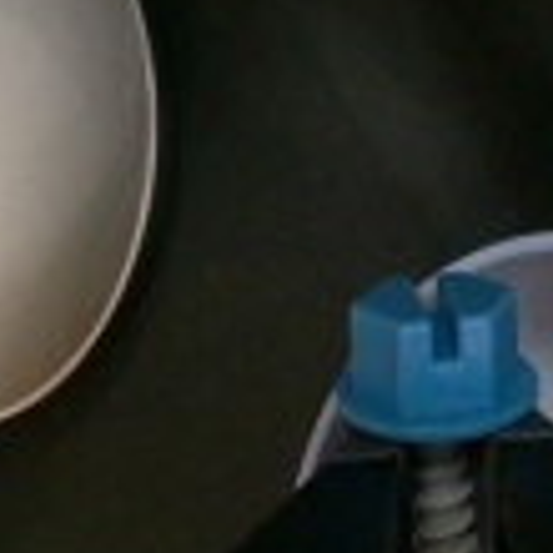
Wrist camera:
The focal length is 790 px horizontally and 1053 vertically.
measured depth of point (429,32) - 21.2cm
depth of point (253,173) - 22.6cm
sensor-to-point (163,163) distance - 22.8cm
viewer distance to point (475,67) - 20.8cm
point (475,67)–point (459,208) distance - 2.9cm
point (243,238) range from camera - 22.7cm
